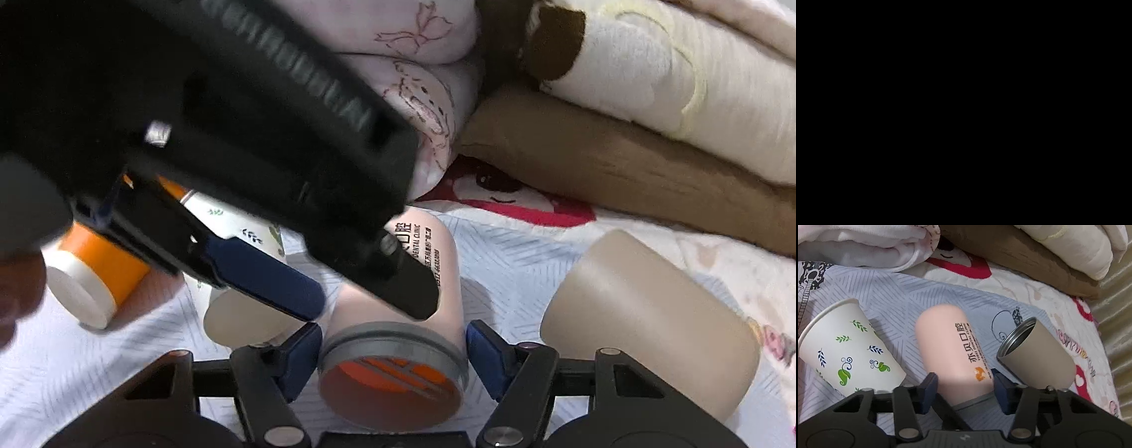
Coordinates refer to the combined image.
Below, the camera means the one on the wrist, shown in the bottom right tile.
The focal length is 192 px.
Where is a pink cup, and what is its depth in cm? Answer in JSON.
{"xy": [951, 344], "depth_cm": 16.8}
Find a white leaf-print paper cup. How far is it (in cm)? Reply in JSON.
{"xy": [848, 349], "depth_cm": 11.5}
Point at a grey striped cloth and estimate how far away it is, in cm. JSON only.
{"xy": [900, 297], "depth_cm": 22.6}
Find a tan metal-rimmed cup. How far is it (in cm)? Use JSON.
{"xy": [1036, 356], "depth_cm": 21.8}
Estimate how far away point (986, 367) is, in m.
0.172
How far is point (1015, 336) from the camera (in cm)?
26.2
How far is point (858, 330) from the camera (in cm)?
12.6
